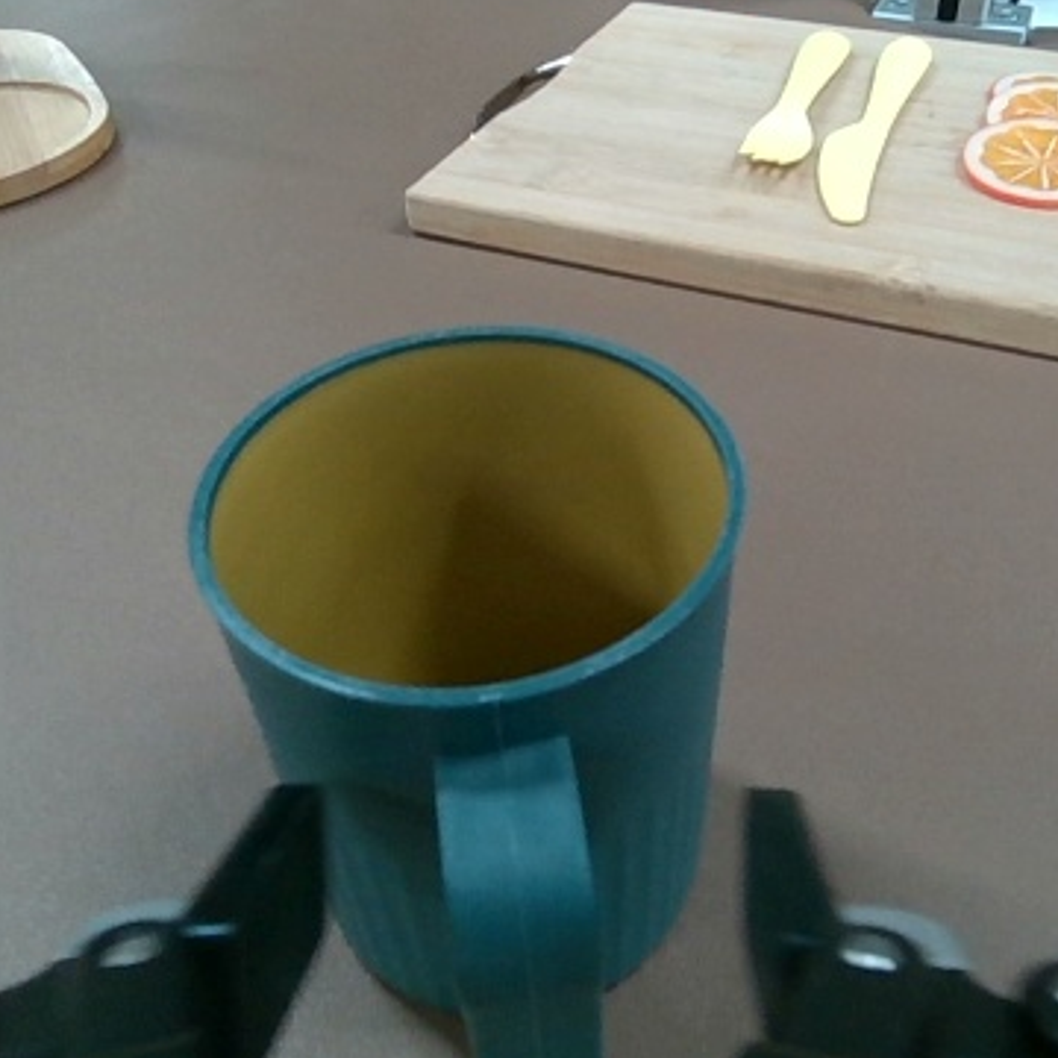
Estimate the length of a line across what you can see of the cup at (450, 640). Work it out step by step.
Physical size: about 11.9 cm
Edges: (405, 1000), (489, 330)
Apparent size = sqrt((489 - 405)^2 + (1000 - 330)^2) = 675 px
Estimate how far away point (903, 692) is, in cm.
25.8
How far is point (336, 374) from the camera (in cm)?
19.3
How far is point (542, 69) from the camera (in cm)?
54.3
